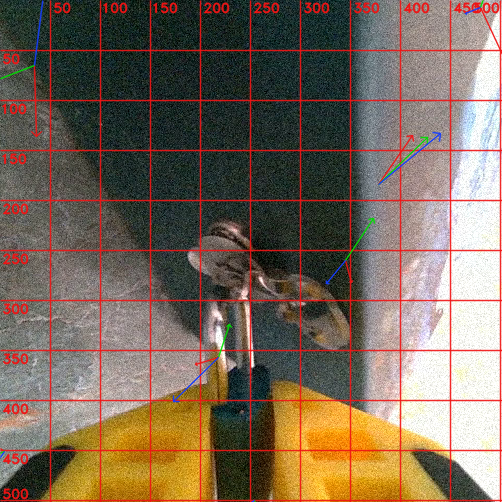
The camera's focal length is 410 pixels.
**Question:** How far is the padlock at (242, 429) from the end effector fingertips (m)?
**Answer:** approx. 0.022 meters

